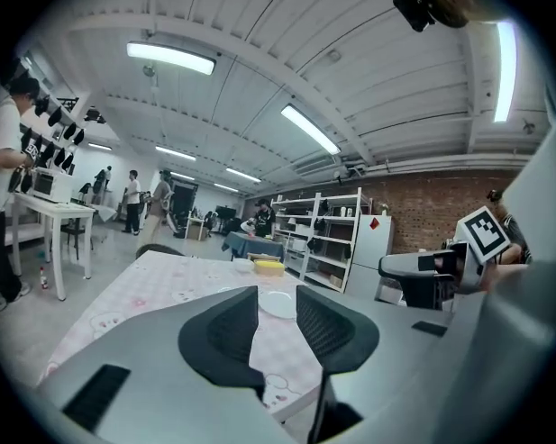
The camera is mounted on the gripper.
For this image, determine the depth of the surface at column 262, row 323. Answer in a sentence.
The surface at column 262, row 323 is at a depth of 297 millimeters.
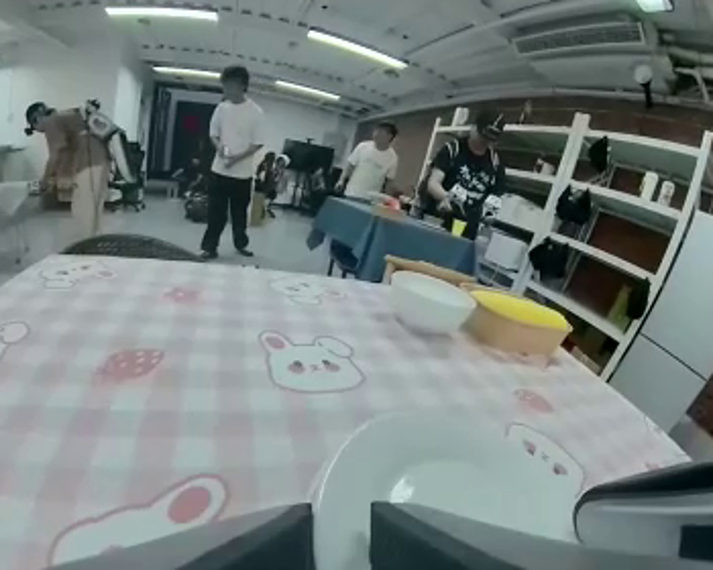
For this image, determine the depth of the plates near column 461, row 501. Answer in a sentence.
The plates near column 461, row 501 is at a depth of 114 millimeters.
